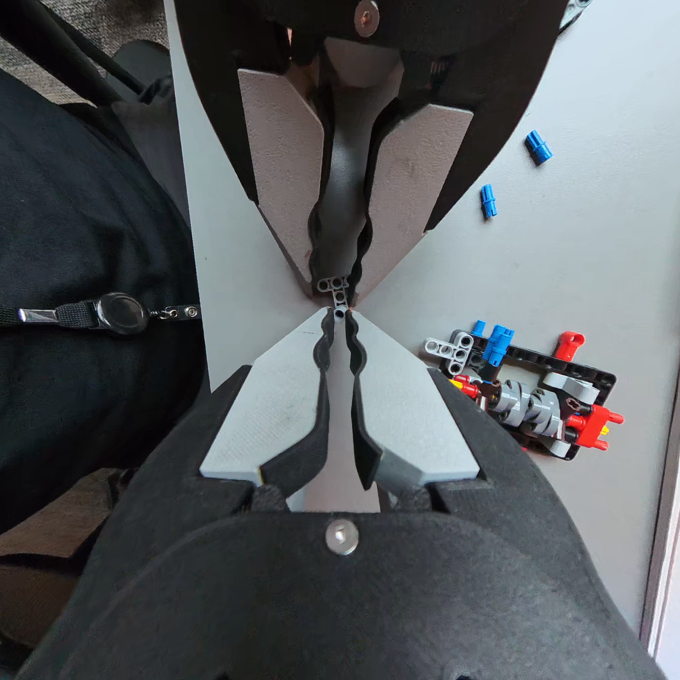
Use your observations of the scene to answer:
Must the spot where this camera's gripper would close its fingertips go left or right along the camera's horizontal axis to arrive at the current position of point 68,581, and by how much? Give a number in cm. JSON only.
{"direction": "left", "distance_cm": 25.7}

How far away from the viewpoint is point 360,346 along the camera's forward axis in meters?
0.106

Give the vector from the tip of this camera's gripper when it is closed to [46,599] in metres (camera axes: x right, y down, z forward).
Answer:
(-0.284, 0.265, 0.124)

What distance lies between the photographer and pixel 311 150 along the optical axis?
0.093 meters

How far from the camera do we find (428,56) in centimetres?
7.2

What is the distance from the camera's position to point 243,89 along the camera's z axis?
0.081 meters

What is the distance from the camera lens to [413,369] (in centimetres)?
9.5

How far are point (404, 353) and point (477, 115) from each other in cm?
7.4

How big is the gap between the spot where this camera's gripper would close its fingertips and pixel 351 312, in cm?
2.4

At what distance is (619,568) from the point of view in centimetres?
19.1

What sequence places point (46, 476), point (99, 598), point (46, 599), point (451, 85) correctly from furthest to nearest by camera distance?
point (46, 599), point (46, 476), point (451, 85), point (99, 598)

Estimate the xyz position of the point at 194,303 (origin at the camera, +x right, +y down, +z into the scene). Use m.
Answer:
(-0.131, -0.033, 0.257)

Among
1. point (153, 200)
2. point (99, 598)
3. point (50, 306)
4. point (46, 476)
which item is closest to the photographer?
point (99, 598)

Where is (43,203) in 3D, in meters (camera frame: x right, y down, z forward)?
(-0.173, -0.079, 0.167)

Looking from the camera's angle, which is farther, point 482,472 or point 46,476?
point 46,476

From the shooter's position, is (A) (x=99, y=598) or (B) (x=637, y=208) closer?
(A) (x=99, y=598)

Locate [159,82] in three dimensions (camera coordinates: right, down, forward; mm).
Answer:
(-188, -268, 297)

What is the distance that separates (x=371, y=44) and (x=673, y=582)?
0.329m

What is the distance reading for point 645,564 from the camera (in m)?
0.189

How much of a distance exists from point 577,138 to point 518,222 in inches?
1.75

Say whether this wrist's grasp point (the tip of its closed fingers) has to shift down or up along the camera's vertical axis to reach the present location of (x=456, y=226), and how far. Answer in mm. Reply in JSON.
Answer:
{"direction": "up", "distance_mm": 48}

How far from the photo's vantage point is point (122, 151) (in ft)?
0.839

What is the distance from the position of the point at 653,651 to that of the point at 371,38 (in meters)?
0.378

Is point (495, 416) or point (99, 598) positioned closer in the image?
point (99, 598)

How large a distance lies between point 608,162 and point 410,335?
0.421 ft

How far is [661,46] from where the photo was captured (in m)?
0.130

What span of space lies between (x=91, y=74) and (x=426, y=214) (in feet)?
1.509
